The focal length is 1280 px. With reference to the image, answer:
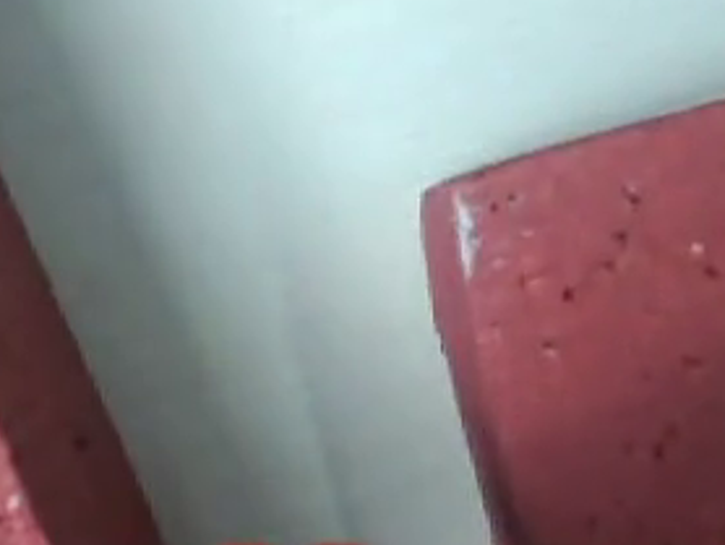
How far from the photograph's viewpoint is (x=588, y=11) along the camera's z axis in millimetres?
179

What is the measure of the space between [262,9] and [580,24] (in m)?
0.044

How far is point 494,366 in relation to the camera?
130 millimetres

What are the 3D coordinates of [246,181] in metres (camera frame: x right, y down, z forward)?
(-0.016, -0.013, 0.178)

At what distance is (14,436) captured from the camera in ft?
0.442

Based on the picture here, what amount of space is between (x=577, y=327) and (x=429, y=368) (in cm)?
5.2

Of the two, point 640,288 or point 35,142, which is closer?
point 640,288

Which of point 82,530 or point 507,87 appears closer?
point 82,530

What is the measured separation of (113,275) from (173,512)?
3.5 centimetres

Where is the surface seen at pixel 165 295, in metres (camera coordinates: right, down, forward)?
(-0.028, 0.003, 0.178)

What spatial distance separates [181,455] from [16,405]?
0.141ft

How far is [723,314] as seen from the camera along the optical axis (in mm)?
130

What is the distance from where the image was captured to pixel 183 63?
0.177 meters

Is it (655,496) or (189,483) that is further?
(189,483)

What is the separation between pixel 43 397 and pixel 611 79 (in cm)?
8.8

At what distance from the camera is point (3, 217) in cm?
16.8

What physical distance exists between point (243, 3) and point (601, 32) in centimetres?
4.9

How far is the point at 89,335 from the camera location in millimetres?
178

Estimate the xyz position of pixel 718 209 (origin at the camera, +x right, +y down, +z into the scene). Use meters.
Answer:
(0.035, -0.006, 0.130)

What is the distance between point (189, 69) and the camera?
177mm

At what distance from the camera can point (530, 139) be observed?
179 millimetres
